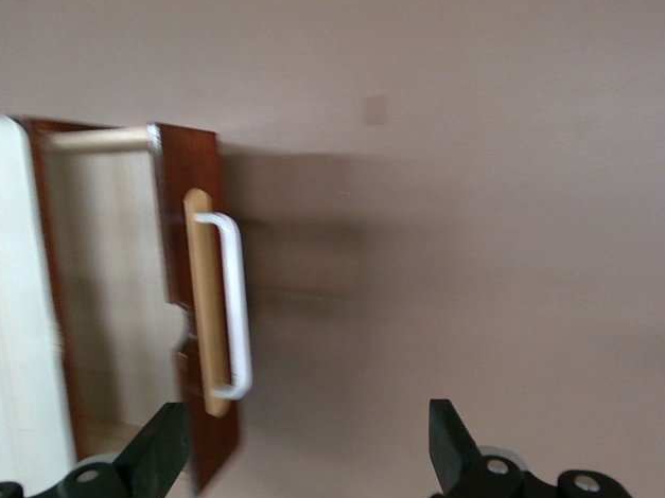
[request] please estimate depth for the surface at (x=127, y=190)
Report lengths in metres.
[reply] 0.399m
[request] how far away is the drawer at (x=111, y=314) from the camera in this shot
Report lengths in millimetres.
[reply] 413mm
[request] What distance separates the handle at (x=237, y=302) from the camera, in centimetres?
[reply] 35.4cm
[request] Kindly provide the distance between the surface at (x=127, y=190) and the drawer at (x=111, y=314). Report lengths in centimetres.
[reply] 12.6cm
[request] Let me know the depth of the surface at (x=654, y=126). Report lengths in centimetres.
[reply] 34.2cm
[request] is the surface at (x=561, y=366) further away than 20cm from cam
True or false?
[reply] True
